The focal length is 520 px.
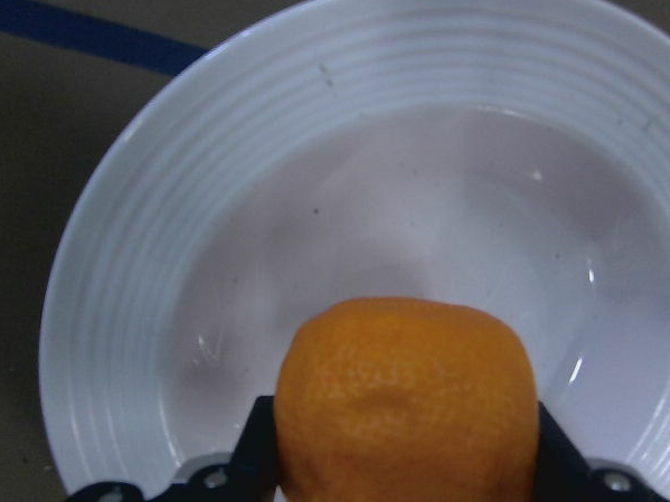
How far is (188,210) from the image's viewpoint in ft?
0.468

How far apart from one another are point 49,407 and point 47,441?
5.3cm

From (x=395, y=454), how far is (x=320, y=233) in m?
0.070

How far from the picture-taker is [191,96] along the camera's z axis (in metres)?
0.128

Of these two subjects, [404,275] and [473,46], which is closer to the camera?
[473,46]

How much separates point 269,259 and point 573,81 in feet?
0.333

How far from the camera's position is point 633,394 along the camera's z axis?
18.1 centimetres

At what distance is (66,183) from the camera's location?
0.163m

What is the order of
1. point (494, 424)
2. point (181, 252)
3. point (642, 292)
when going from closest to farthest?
point (494, 424) → point (181, 252) → point (642, 292)

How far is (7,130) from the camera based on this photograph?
157 mm

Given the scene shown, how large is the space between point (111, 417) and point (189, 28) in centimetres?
11.8

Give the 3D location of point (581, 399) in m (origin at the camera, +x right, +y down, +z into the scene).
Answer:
(0.091, 0.055, 0.189)

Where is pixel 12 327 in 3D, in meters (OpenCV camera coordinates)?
(-0.108, 0.026, 0.176)

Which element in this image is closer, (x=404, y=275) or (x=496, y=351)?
(x=496, y=351)

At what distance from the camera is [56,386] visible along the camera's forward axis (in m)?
0.148

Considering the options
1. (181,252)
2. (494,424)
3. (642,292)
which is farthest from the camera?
(642,292)

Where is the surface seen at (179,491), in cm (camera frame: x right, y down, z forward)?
(-3.2, 5.0, 10.7)

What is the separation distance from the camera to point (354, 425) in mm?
125

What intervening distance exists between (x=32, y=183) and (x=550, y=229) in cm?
16.4

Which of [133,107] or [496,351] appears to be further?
[133,107]

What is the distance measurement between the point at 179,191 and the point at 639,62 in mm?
129

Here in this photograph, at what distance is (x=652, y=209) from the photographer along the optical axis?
15.5 centimetres

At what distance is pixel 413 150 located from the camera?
0.151 metres
